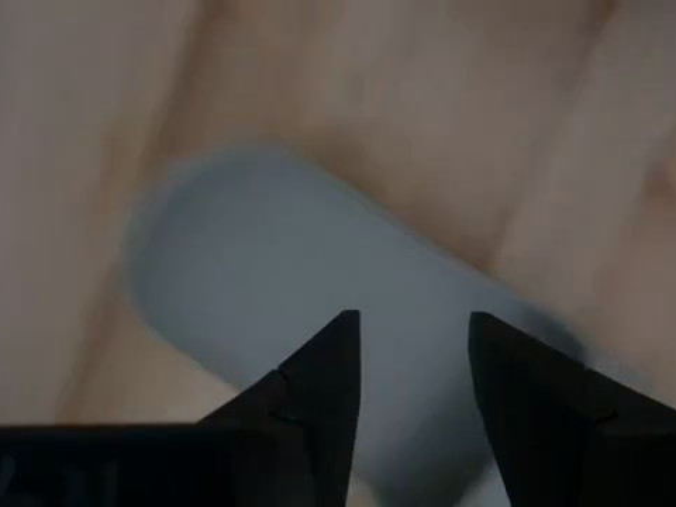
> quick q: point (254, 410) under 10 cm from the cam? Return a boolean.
true
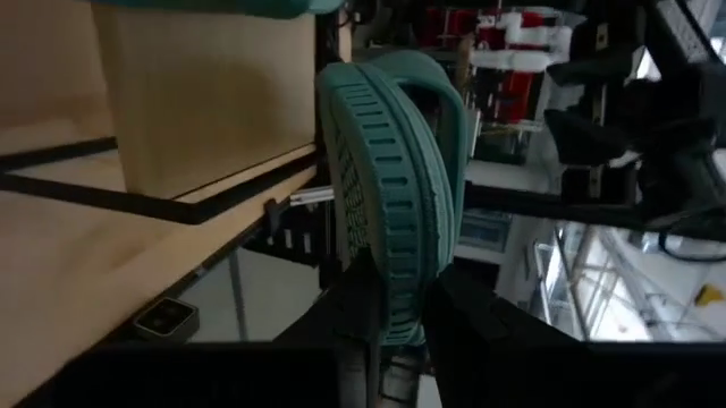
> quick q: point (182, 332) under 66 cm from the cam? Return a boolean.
true
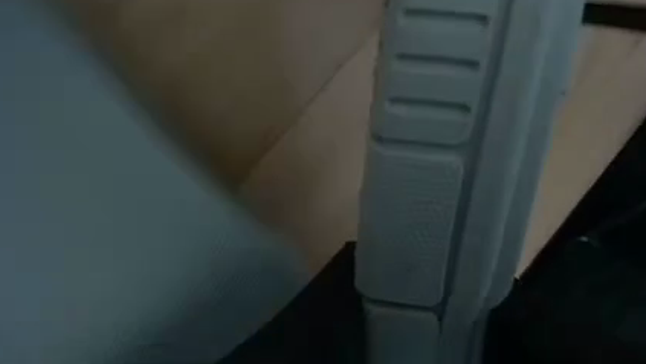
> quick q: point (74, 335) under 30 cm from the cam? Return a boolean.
true
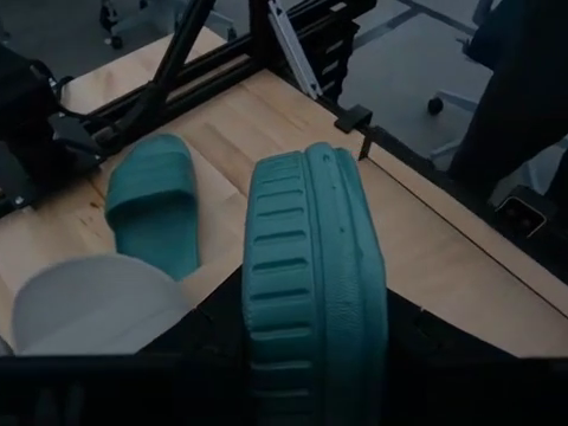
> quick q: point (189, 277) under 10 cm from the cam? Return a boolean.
false
